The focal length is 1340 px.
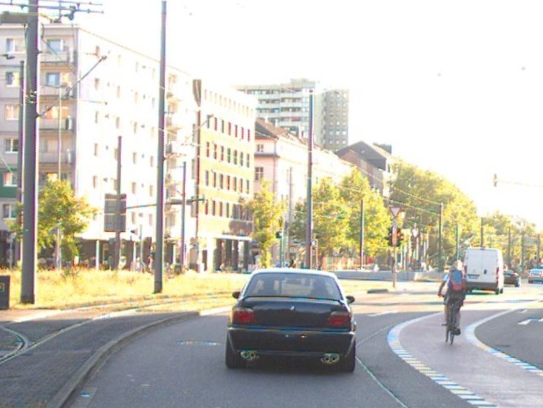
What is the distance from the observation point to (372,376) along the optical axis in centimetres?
1798

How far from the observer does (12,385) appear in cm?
1493

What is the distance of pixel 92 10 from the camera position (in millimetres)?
25155

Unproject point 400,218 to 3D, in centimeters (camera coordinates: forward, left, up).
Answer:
(7948, -759, -80)

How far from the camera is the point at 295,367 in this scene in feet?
63.1

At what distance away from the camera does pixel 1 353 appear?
20608mm

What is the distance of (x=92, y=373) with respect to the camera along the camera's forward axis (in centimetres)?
1651

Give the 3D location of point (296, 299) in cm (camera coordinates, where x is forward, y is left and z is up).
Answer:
(1808, -33, -122)

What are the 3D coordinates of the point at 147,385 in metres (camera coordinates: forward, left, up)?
(16.01, 1.43, -2.02)

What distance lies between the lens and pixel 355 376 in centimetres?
1792

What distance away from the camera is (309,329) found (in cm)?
1809

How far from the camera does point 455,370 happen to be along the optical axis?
19.3 m
